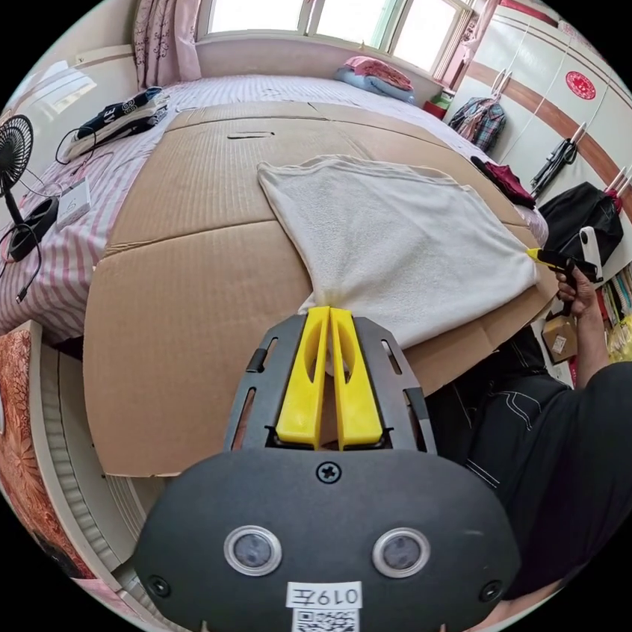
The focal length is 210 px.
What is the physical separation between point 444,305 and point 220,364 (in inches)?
13.35

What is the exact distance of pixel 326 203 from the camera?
355mm

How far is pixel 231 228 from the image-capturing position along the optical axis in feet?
1.02

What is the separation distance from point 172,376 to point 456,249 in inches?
21.71

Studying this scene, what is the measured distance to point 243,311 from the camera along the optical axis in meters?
0.26

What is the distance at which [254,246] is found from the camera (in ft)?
1.00

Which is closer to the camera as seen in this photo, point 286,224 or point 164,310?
point 164,310

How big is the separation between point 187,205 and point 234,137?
352 mm

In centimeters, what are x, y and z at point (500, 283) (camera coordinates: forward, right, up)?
(37.6, 43.7, 7.4)

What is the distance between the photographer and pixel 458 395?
0.34 meters

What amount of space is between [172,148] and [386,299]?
72.6cm

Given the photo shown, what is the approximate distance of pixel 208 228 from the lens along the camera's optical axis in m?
0.30

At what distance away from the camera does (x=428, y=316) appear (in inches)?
11.32

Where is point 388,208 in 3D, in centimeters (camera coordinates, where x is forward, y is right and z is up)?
(38.3, 14.7, 22.0)

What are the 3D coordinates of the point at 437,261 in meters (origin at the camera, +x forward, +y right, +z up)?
(0.349, 0.229, 0.101)

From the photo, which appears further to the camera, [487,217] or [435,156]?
[435,156]

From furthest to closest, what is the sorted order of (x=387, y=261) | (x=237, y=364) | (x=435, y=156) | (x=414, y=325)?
(x=435, y=156), (x=387, y=261), (x=414, y=325), (x=237, y=364)

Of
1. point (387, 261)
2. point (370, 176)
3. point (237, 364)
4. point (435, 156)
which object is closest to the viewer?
point (237, 364)

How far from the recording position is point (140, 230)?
0.925 feet

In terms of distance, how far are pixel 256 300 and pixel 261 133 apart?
1.965ft

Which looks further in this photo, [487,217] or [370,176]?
[487,217]

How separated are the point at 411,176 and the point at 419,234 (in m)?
0.27

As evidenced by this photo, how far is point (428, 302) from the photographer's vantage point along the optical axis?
0.30 metres
